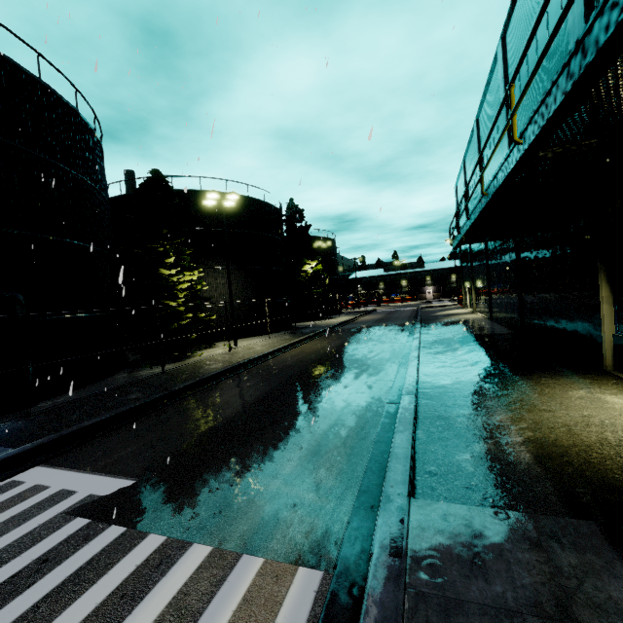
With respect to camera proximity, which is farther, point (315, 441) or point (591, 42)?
point (315, 441)

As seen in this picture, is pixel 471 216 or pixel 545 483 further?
pixel 471 216

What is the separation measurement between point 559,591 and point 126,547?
460 centimetres

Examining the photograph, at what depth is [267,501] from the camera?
453 cm

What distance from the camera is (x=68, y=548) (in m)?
3.96

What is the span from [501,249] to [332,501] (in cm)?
2024

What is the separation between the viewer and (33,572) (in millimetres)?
3621

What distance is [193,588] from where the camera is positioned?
10.6 feet

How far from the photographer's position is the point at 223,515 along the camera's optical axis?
4320 millimetres

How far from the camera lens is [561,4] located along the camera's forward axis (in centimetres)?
1023

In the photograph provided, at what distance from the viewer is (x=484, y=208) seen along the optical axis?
337 inches

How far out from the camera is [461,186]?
112 ft

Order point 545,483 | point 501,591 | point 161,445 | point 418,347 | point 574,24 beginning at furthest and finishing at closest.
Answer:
point 418,347 → point 574,24 → point 161,445 → point 545,483 → point 501,591

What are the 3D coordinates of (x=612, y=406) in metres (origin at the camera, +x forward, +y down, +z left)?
(6.43, 1.96, -6.21)

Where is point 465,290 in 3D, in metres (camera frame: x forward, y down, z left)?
(37.53, -2.52, -18.59)

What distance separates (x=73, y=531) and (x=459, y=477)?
5724 millimetres

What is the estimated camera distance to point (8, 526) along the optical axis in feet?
14.8

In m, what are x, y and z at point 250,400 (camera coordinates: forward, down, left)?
(9.42, 2.69, 1.84)

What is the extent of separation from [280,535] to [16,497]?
15.8 feet

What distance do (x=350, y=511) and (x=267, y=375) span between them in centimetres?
871

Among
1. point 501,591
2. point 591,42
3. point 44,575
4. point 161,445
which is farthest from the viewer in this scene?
point 161,445

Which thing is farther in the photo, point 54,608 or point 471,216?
point 471,216

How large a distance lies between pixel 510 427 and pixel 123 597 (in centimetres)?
678
